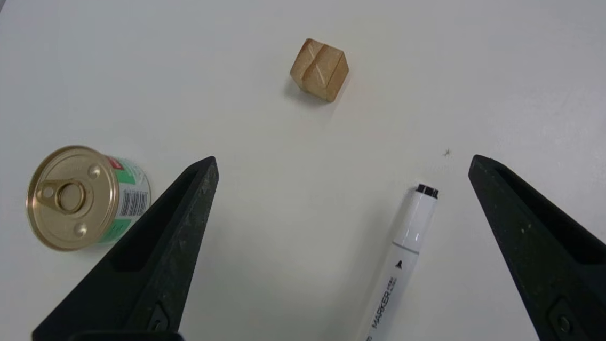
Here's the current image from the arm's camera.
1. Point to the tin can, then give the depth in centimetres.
85,196, 22.2 cm
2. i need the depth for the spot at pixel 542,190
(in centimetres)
~18.5 cm
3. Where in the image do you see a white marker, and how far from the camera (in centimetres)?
397,260, 18.5 cm
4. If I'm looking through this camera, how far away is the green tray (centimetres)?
green tray not visible
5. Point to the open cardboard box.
not in the image
